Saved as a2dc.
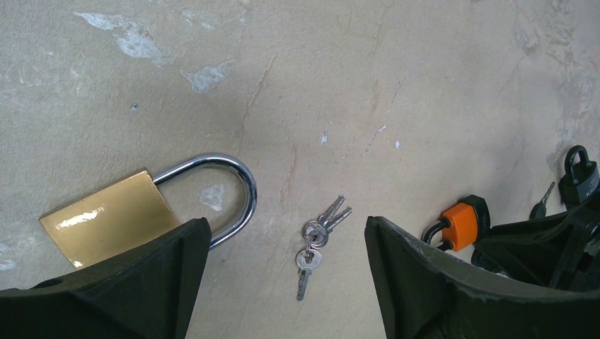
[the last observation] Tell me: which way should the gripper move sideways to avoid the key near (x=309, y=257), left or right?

Left

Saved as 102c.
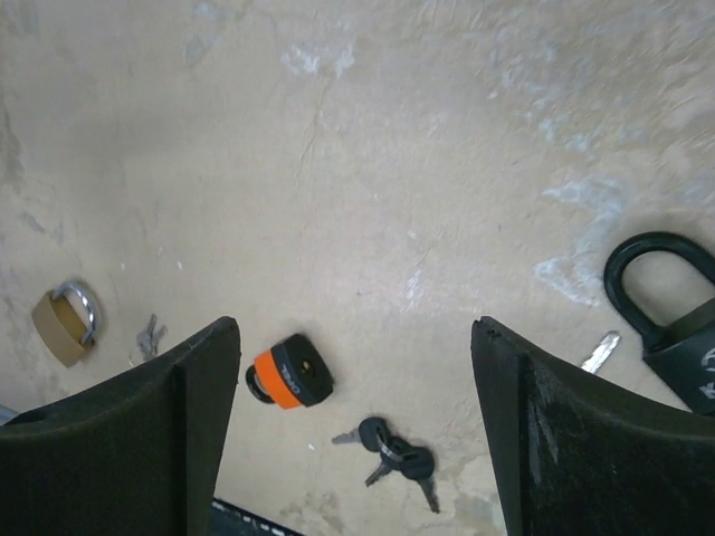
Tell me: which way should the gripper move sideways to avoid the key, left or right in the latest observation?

Left

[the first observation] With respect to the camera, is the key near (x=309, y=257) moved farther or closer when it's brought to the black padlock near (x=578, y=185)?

Farther

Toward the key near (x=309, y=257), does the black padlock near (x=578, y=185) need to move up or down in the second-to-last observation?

Down

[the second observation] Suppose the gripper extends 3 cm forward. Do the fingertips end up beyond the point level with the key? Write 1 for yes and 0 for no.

1

